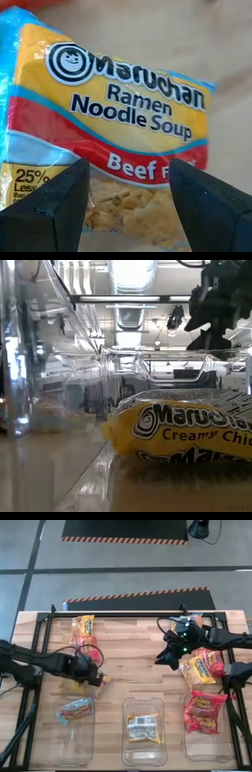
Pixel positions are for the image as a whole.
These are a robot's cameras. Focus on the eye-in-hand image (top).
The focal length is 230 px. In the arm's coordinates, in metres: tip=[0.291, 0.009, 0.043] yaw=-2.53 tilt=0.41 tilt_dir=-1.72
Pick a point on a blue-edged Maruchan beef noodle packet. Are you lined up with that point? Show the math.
Blue-edged Maruchan beef noodle packet: at (113, 105)
Spot straight below the gripper: (128, 167)
Offset right in the image: about -0.006 m
Offset up in the image: about 0.030 m
Image right, in the arm's axes = (cos(yaw), sin(yaw)) = (cos(-2.53), sin(-2.53)) = (-0.819, -0.574)
Image up, in the arm's axes = (-sin(yaw), cos(yaw)) = (0.574, -0.819)
Move = offset right * image right + offset up * image up = -0.006 * (-0.819, -0.574) + 0.030 * (0.574, -0.819) = (0.022, -0.021) m
Target = tip + move = (0.291, 0.009) + (0.022, -0.021) = (0.313, -0.012) m
Length of the move = sqrt(0.022^2 + (-0.021)^2) = 0.030 m
Lined up (within 0.02 m)? 0.030 >= 0.02, so no
